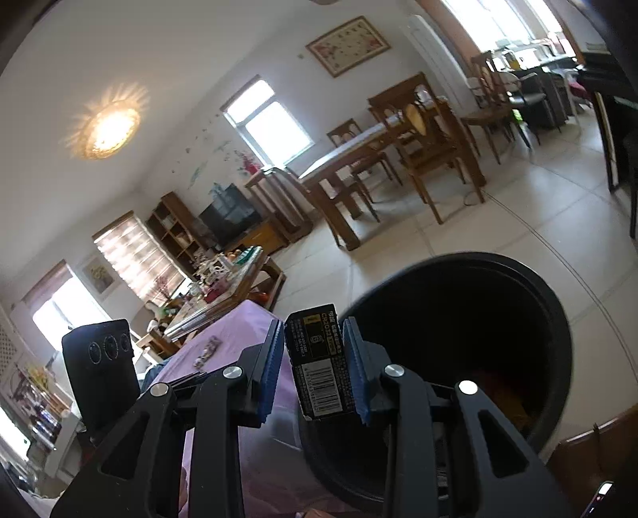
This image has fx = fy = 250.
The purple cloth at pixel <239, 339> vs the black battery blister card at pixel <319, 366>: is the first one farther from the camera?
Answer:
Yes.
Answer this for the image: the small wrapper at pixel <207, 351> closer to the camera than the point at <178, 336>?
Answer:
Yes.
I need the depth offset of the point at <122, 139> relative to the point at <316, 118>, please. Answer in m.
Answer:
-1.15 m.
